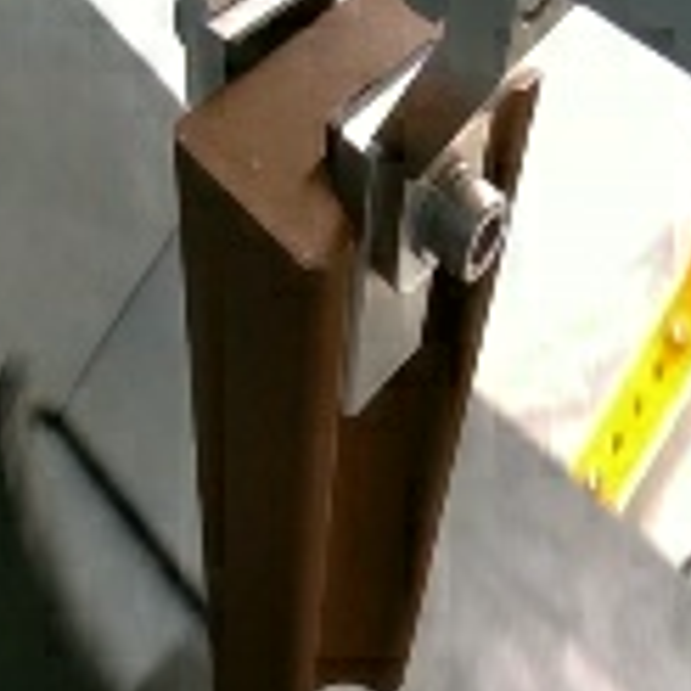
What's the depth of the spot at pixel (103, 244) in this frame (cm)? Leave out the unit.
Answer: 51.5
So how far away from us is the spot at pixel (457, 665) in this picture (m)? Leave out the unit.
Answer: 0.390
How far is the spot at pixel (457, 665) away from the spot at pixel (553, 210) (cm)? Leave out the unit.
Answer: 29.1
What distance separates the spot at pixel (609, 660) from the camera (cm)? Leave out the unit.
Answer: 40.4
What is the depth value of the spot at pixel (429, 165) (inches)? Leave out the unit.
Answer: 4.5
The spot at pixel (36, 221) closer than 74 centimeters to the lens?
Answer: yep
